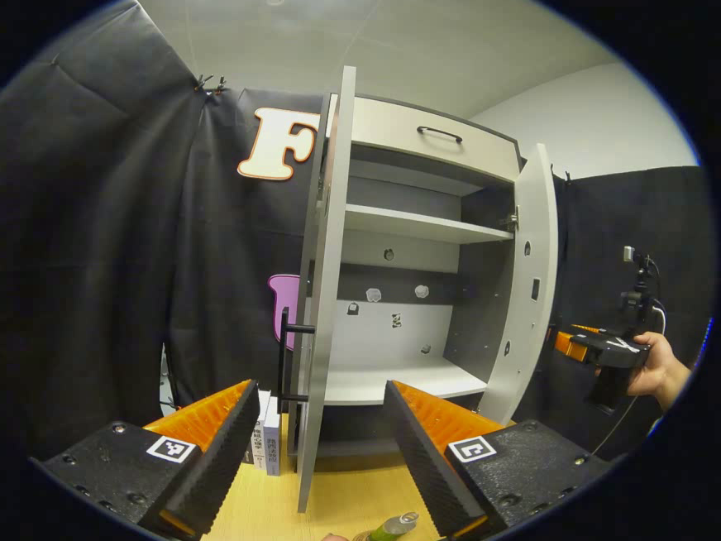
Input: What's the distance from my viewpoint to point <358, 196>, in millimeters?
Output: I'd say 736 mm.
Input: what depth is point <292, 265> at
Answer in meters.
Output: Estimated at 0.768 m.
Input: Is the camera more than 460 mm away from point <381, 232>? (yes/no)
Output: Yes.
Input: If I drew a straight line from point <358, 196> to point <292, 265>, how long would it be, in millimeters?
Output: About 302 mm.
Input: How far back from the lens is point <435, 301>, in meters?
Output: Roughly 0.798 m from the viewpoint.
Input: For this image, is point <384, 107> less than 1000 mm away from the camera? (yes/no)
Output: Yes.
